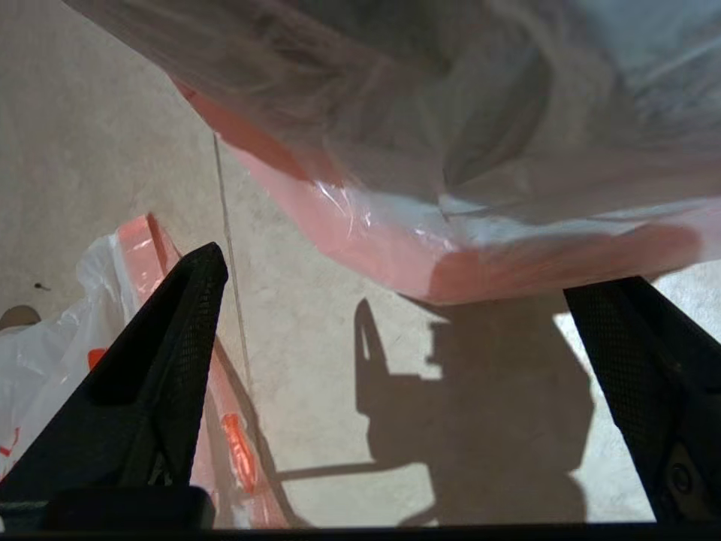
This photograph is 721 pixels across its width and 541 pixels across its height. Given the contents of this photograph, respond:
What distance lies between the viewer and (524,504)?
0.24 m

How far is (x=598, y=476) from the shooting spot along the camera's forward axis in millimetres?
235

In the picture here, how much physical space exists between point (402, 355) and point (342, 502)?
91 mm

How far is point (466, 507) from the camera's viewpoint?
9.96 inches

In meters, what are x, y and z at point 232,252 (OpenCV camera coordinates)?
(-0.080, -0.011, 0.302)

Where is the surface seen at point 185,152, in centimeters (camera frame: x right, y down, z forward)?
(-11.5, -7.8, 31.6)

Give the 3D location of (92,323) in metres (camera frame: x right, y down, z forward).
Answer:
(-0.155, 0.031, 0.276)

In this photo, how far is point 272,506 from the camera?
27.7 centimetres

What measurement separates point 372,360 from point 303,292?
0.06 metres

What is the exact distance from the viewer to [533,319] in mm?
250

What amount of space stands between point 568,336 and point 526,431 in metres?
0.05

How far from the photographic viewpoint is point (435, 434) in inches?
10.23

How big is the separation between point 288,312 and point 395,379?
0.242 ft

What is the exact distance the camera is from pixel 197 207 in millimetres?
310

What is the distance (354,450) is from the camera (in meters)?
0.27

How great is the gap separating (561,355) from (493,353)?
0.107 ft

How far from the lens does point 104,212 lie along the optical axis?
33.6cm

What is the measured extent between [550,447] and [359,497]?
10.6 centimetres
